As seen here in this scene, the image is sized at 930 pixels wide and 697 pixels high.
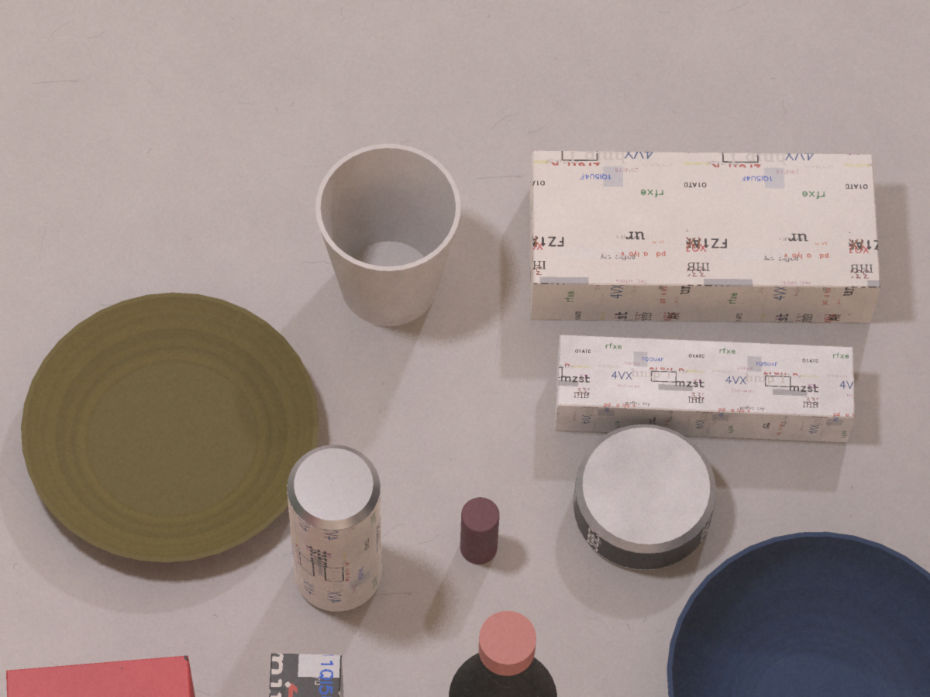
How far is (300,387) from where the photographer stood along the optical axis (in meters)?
1.970

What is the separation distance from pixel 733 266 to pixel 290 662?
0.417 meters

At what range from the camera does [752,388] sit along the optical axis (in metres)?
1.957

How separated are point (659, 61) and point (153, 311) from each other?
37.9 cm

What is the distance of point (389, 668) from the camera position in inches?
75.29

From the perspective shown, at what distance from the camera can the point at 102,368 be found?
1987 millimetres

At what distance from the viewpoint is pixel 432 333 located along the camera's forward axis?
201.2cm

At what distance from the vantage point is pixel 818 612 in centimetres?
192.1

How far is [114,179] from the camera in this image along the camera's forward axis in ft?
6.749

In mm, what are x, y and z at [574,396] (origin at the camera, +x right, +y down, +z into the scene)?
(67, 29, 1952)

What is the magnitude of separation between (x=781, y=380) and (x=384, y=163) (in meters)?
0.278

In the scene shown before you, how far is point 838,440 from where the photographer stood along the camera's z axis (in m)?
1.980

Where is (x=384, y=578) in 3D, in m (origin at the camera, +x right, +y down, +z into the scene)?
(-0.049, 0.140, 1.938)

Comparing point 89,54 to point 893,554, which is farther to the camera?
point 89,54

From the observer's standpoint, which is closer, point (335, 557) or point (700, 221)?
point (335, 557)

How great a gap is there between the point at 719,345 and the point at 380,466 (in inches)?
8.73
